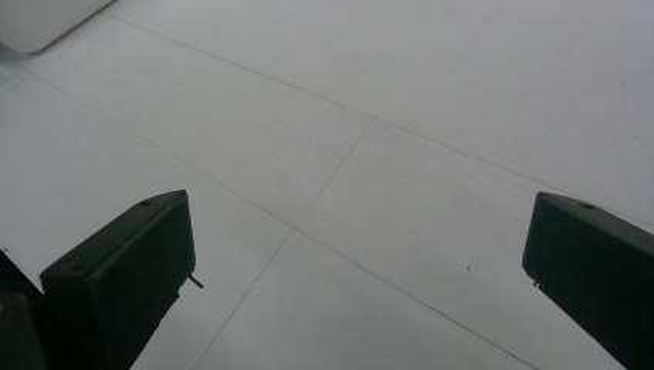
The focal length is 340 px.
How far do you reckon point (542, 158) is from point (338, 349) (m)? Use a full sentence. distance from point (542, 158) to point (338, 349) is roughly 0.157 m
What's the depth to point (542, 158) (m)? Use a full sentence. The distance between the lens and point (542, 158) is 0.195 m.
Pick the nearer of point (338, 349) and point (236, 264). Use a full sentence. Of point (338, 349) and point (236, 264), the shallower in depth is point (338, 349).
Quick one: depth of point (520, 71) (m)? Use a full sentence. Relative to the camera, point (520, 71) sits at a depth of 0.230 m.
I want to know how far point (475, 236) is from the camera. [m] Use a full sentence. Seen from the camera, point (475, 236) lies at a depth of 0.178 m.
What's the z-distance of point (536, 293) from the camera (m)? Use a full sentence. The distance from the camera to point (536, 293) comes out to 0.161 m.
